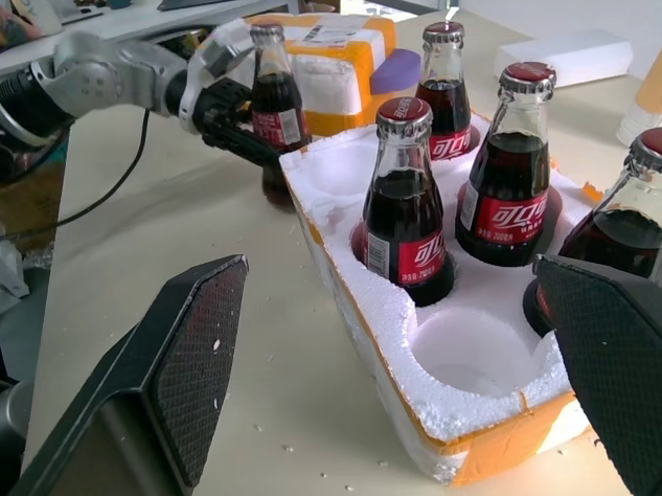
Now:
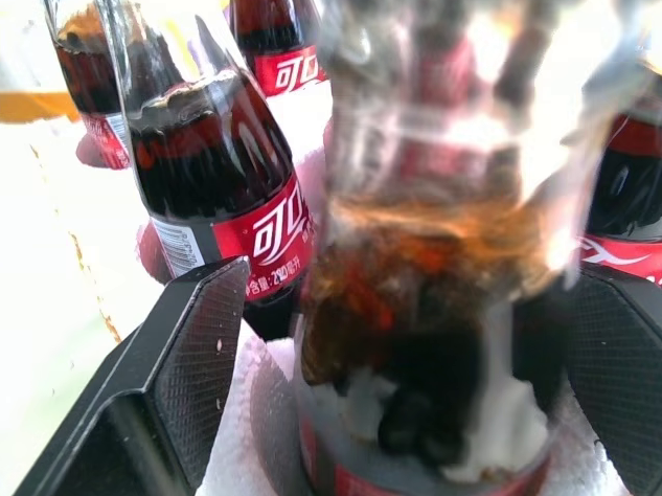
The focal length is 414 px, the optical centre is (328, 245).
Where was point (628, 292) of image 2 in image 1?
on the gripper
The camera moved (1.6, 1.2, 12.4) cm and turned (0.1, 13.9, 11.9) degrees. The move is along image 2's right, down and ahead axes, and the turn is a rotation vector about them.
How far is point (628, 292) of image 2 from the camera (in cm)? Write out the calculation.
Same point in image 1: it moves with the camera, so can't triangulate
Estimated depth ≈ 7.0 cm
